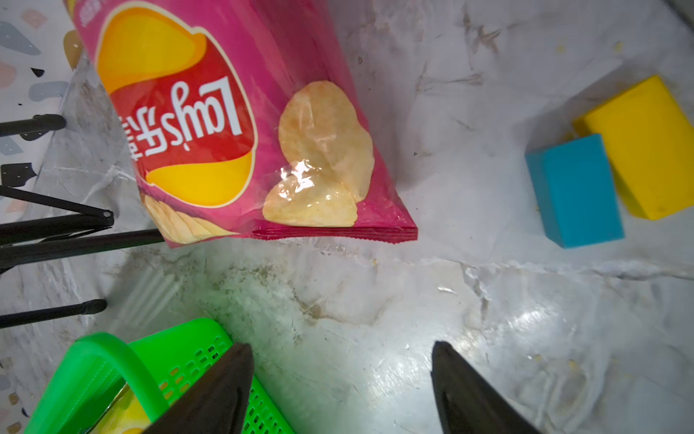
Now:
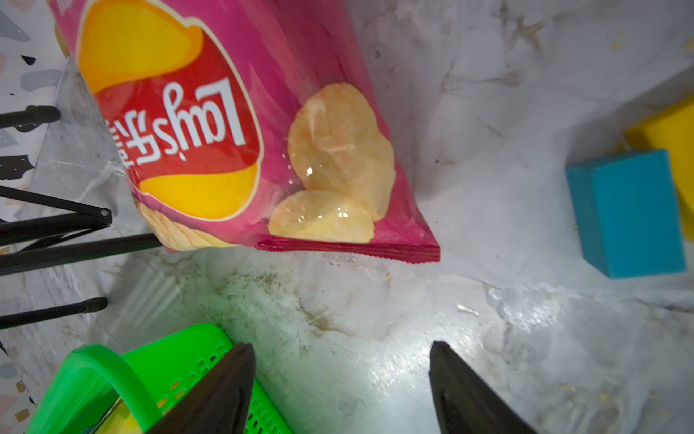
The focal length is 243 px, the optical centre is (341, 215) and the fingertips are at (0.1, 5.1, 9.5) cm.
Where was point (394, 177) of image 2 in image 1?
[373, 163]
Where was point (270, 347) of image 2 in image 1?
[266, 338]
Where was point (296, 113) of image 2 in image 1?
[285, 105]
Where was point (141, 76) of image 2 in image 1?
[153, 76]
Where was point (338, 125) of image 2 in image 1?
[321, 116]
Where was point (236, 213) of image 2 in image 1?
[233, 198]
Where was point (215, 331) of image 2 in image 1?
[213, 325]
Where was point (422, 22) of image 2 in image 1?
[397, 32]
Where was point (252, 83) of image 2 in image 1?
[247, 80]
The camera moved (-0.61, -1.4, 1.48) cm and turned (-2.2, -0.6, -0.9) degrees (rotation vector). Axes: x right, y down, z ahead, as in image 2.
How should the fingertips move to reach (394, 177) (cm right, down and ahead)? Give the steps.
In image 1: (373, 163)
Lens distortion: small
Corrected for the turn = (373, 163) rotated by (2.2, 0.6, 0.9) degrees = (377, 154)
Disparity in y = 154 - 177 = -23 px
Pixels from centre = 154 - 215 = -61 px
Depth = (focal length * move down - pixels from centre * move ahead) / disparity = (243 * (-1.4) - (-61) * 1.48) / (-23) = (-340.2 - (-90.28)) / (-23) = -249.92 / (-23) = 10.9 cm
Right of the camera = (x - centre x) * depth / focal length = (394 - 341) * 10.9 / 243 = 2.4 cm
Down from the camera = (y - centre y) * depth / focal length = (177 - 215) * 10.9 / 243 = -1.7 cm
Offset = (right, down, depth) - fingertips = (2.4, -1.7, 10.9) - (0.1, 5.1, 9.5) = (2.3, -6.8, 1.4) cm
Between the fingers? no
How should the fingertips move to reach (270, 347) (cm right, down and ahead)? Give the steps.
In image 1: (266, 338)
Lens distortion: small
Corrected for the turn = (266, 338) rotated by (2.2, 0.6, 0.9) degrees = (268, 325)
Disparity in y = 325 - 347 = -22 px
Pixels from centre = 325 - 215 = 110 px
Depth = (focal length * move down - pixels from centre * move ahead) / disparity = (243 * (-1.4) - 110 * 1.48) / (-22) = (-340.2 - 162.8) / (-22) = -503 / (-22) = 22.9 cm
Right of the camera ~ -6.7 cm
Down from the camera ~ 11.6 cm
Offset = (right, down, depth) - fingertips = (-6.7, 11.6, 22.9) - (0.1, 5.1, 9.5) = (-6.8, 6.5, 13.4) cm
Between the fingers? no
